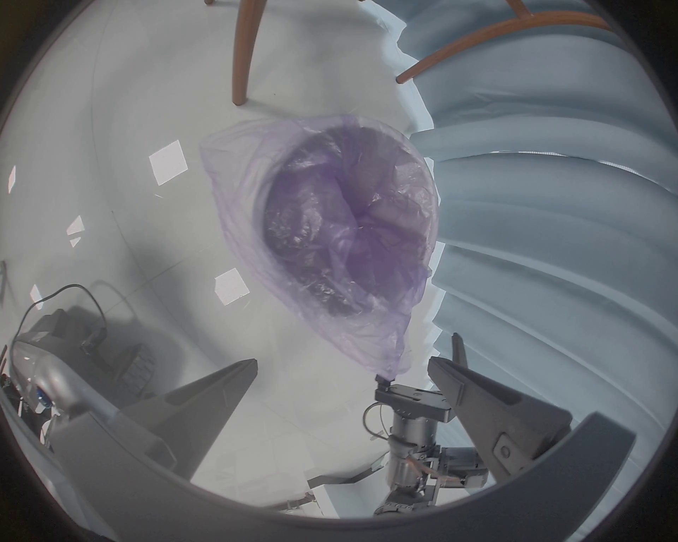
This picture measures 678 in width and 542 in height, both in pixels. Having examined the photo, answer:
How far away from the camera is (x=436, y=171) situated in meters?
0.425

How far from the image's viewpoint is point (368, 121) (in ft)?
0.484

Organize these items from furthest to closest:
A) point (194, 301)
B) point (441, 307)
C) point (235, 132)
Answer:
point (441, 307) > point (194, 301) > point (235, 132)

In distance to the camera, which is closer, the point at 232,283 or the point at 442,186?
the point at 232,283

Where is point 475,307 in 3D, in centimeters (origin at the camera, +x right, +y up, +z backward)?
(46.8, -12.4, -53.7)

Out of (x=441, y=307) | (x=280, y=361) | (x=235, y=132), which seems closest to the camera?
(x=235, y=132)

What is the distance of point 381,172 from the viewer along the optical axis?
0.231m

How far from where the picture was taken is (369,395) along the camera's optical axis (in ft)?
2.490

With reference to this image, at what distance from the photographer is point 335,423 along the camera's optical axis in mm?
730

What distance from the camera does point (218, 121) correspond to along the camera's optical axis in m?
0.244

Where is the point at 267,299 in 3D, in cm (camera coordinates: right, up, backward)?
(-16.9, -6.5, -41.0)

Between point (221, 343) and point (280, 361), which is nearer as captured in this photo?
point (221, 343)

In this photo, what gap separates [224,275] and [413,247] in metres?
0.366

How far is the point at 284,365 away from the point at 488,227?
0.654m

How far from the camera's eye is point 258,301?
0.402m

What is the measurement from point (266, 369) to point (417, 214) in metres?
0.543

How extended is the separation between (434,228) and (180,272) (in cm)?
46.7

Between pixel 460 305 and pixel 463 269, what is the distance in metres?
0.171

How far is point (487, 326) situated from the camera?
48.7 cm

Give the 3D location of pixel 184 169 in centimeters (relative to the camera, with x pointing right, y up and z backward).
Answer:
(-29.0, 19.0, -25.0)

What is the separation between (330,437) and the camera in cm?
77.1

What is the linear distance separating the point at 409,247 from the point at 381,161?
0.404 ft

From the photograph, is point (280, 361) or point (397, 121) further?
point (280, 361)
